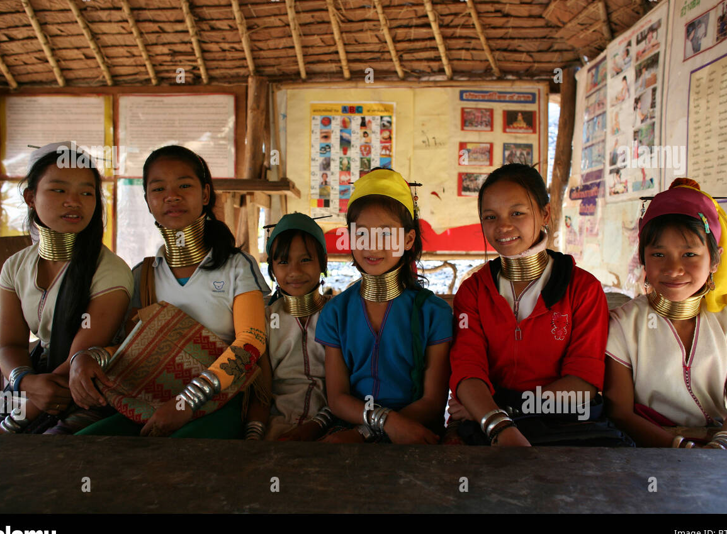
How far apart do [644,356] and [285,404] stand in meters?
1.39

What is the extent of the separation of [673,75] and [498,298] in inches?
92.0

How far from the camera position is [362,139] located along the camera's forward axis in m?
5.13

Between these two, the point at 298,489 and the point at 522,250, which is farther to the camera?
the point at 522,250

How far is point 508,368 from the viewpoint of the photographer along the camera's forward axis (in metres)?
1.80

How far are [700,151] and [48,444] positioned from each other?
333 cm

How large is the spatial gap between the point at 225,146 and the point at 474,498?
4895 mm

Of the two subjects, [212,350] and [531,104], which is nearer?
[212,350]

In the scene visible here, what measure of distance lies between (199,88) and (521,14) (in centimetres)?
327

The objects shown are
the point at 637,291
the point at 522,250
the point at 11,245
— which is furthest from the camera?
the point at 637,291

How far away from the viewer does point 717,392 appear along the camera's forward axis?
1680 mm

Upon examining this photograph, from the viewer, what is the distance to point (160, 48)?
16.1 feet

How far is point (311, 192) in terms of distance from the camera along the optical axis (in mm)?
5211

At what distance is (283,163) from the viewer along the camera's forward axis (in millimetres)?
5299

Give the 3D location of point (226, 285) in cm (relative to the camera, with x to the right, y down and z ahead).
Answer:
(-55, 8, 197)

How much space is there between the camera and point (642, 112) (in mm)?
3435

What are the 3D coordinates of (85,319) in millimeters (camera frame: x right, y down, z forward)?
(-1070, 204, 1891)

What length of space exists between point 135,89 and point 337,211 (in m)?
2.52

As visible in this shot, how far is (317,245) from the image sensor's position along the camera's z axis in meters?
2.21

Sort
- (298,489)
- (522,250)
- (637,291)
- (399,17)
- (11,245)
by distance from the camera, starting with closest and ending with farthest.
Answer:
1. (298,489)
2. (522,250)
3. (11,245)
4. (637,291)
5. (399,17)

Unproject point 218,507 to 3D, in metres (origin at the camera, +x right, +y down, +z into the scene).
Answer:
(-0.27, 0.45, 0.91)

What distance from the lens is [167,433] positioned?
1.58 m

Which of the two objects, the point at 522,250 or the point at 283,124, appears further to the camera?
the point at 283,124
